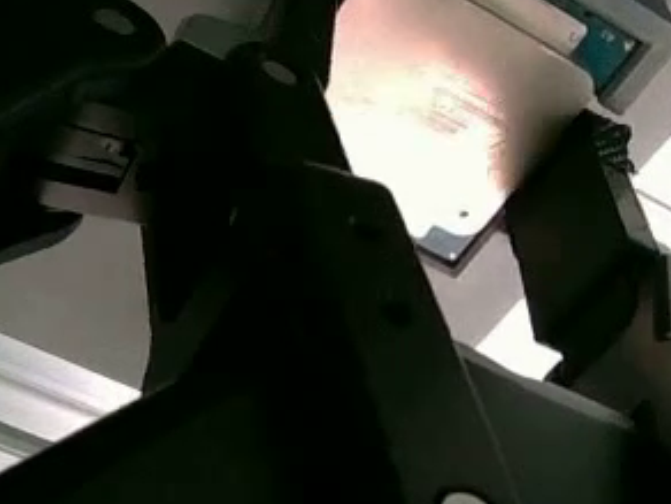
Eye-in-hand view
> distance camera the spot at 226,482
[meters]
0.070 meters.
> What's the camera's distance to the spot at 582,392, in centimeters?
11.6 centimeters.
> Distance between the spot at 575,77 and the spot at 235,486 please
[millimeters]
94 millimeters.
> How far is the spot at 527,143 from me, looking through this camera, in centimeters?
14.8 centimeters.
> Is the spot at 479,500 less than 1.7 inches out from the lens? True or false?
False.
